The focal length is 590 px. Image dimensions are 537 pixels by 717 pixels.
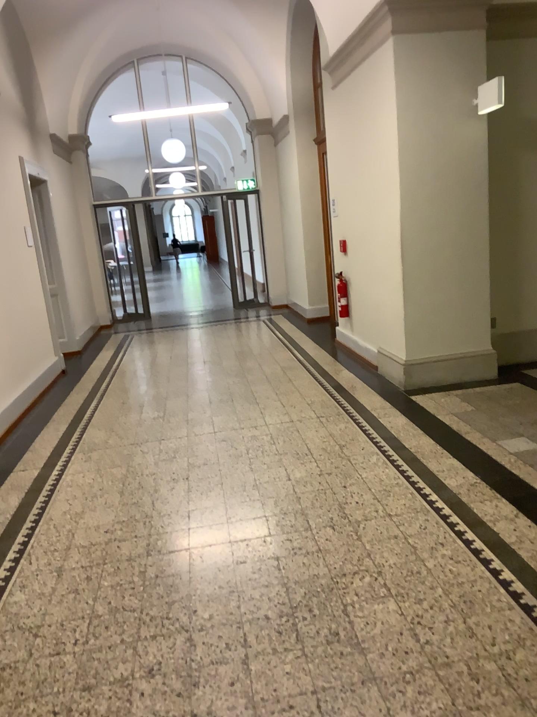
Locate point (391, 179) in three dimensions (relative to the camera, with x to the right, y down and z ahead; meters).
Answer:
(0.99, -1.44, 4.82)

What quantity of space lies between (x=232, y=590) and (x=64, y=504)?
1.44 meters

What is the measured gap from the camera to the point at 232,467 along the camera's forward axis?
376 cm

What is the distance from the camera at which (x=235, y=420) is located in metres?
4.64

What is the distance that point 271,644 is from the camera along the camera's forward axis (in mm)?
2154

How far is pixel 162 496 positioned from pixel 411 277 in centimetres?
270

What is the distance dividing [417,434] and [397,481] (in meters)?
0.77

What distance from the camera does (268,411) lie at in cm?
476

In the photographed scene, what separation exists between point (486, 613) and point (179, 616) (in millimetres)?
1179

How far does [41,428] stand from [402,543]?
3303 mm

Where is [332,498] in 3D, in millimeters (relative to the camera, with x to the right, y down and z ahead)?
(344, 772, 3221)

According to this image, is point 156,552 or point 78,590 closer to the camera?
point 78,590

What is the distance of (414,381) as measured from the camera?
4.93m

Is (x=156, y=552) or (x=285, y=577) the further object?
(x=156, y=552)

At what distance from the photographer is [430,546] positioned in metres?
2.66

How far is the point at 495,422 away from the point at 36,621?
3106 millimetres

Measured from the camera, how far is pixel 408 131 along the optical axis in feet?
15.6

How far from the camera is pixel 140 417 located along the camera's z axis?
495 cm

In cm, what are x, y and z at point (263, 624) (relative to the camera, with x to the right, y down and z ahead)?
(-3, 102, 226)

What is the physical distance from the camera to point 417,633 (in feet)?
7.01
